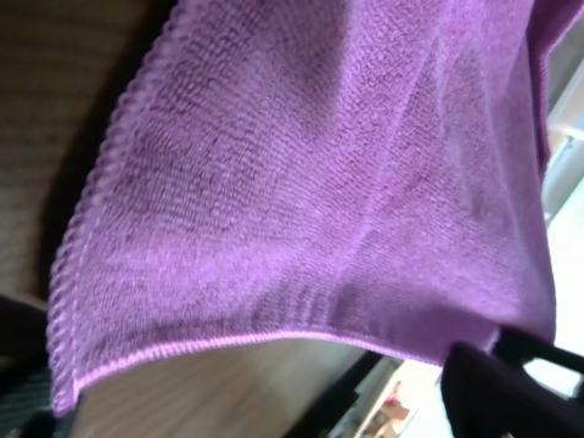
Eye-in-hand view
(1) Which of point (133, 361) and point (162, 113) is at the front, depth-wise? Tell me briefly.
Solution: point (162, 113)
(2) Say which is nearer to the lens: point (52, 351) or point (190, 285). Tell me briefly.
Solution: Point (52, 351) is the nearer one.
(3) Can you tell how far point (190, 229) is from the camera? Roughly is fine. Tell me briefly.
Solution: Somewhere near 10 centimeters.
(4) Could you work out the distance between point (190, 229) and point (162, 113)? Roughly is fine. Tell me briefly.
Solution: I'd say 3 centimeters.
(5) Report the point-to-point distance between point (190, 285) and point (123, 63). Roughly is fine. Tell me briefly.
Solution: Around 6 centimeters, point to point.
